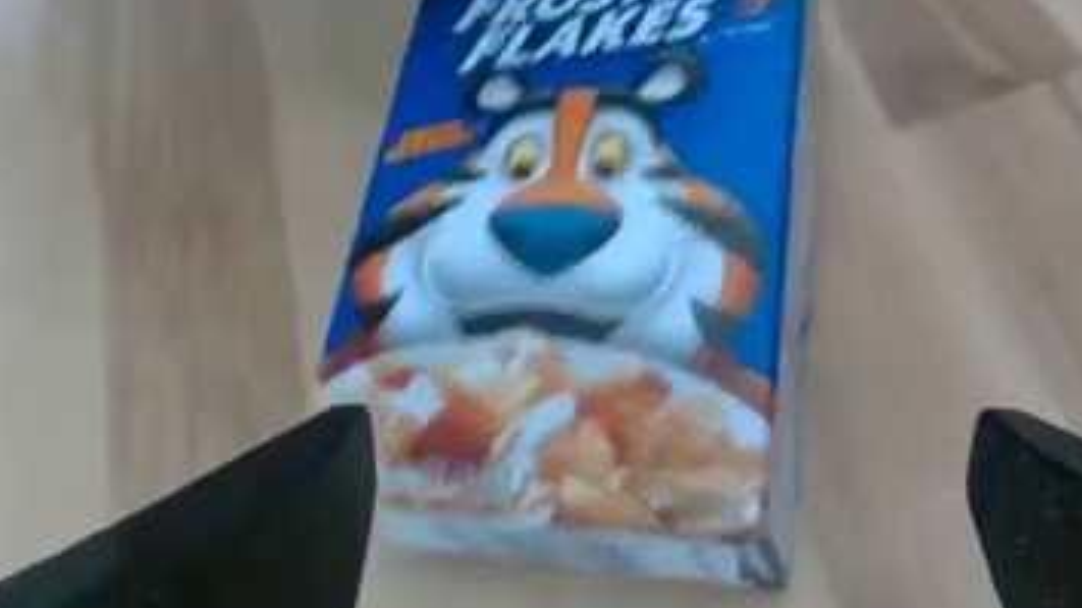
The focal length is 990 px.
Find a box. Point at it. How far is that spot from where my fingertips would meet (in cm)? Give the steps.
Where the fingertips would meet: at (685, 451), depth ≈ 10.9 cm
Box: at (563, 325), depth ≈ 15.0 cm
Forward = object depth - fingertip depth = 15.0 - 10.9 = 4.1 cm
Right of the fingertips ≈ -1.4 cm
Down from the fingertips ≈ -1.2 cm
Total distance = √(forward² + right² + down²) = √(4.1² + (-1.4)² + (-1.2)²) = 4.5 cm
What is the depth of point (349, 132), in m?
0.23
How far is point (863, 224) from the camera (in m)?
0.19
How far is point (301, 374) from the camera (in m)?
0.21
